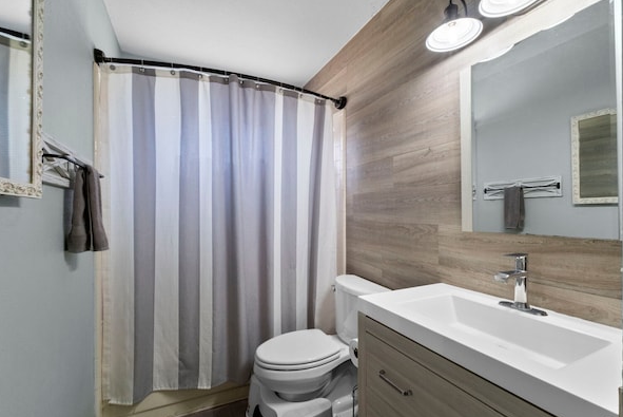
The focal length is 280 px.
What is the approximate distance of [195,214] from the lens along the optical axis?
162 centimetres

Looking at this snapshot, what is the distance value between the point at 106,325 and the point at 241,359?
0.75 meters

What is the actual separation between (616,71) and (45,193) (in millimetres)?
1691

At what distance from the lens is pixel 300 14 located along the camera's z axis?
5.16 ft

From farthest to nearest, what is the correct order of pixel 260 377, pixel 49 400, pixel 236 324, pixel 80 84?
pixel 236 324 > pixel 260 377 > pixel 80 84 > pixel 49 400

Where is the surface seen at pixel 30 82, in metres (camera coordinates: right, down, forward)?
(-0.69, -0.31, 0.68)

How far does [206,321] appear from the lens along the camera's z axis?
1641mm

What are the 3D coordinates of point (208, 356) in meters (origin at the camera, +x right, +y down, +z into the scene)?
(-0.61, 0.87, 1.65)

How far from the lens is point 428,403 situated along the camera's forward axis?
731 mm

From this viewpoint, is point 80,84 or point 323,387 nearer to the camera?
point 80,84

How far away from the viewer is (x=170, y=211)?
1.57m

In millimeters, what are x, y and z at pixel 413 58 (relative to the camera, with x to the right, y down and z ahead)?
(512, -750, 1374)

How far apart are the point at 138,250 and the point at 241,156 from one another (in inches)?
30.6

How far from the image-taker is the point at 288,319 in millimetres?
1848

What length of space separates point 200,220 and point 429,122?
134 cm

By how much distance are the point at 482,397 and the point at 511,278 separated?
0.50 m

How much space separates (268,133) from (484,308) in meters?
1.46

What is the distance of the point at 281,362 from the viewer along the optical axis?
4.52 feet

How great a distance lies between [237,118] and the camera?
1.68 m

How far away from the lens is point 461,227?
45.6 inches

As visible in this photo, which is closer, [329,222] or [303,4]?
[303,4]

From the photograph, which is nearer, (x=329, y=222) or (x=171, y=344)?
(x=171, y=344)

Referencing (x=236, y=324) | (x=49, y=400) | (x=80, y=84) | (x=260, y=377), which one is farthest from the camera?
(x=236, y=324)
